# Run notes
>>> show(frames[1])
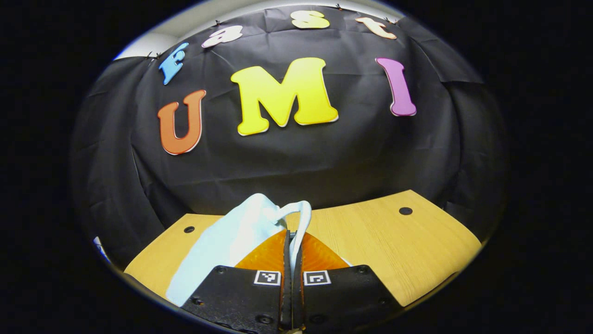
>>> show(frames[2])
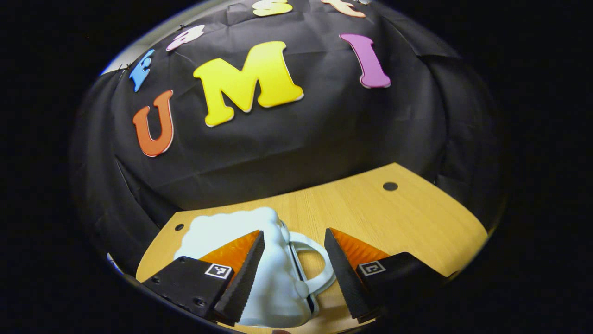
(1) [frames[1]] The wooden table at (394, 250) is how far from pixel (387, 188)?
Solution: approx. 0.304 m
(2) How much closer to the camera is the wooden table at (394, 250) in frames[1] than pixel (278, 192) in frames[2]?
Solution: 0.285 m
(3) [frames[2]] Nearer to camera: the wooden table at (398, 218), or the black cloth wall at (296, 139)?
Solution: the wooden table
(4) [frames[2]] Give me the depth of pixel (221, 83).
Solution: approx. 0.358 m
